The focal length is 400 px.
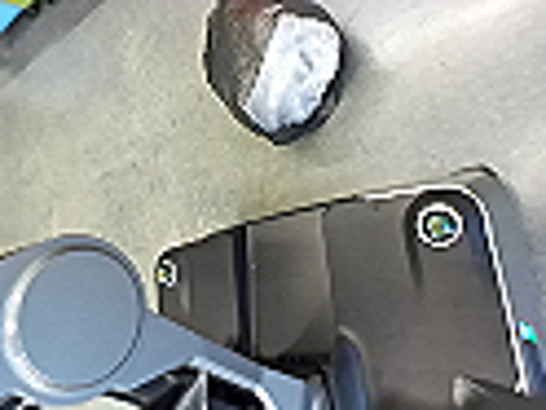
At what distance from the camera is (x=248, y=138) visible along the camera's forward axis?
3.404ft

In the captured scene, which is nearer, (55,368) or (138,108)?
(55,368)

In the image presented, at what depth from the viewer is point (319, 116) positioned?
902 mm

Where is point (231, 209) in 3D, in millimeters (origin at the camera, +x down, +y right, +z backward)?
(12, -113, -1077)

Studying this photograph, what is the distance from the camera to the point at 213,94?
1.106 m

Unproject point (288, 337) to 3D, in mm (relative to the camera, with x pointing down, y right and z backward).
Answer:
(224, 26, -670)

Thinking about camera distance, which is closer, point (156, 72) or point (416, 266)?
point (416, 266)

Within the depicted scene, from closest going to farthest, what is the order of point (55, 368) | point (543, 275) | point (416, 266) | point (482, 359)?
1. point (55, 368)
2. point (482, 359)
3. point (416, 266)
4. point (543, 275)

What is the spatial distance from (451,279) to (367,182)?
379mm

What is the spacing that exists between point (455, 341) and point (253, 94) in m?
0.539

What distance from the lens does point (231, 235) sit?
0.745 metres

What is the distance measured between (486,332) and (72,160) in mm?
1533

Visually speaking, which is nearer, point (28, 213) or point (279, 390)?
point (279, 390)

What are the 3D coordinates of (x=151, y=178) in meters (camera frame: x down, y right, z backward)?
(-0.085, -0.386, -1.273)

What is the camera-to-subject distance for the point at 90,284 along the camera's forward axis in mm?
338

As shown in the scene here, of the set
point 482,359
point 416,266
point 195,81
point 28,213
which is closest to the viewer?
point 482,359

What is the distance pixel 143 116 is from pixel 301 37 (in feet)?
2.342

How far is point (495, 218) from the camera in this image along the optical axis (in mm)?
494

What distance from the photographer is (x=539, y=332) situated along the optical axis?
0.516 metres

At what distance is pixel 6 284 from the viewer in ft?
1.001

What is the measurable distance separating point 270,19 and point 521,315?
620mm

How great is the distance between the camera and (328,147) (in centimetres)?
90.4

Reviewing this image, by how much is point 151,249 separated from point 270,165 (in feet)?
1.760
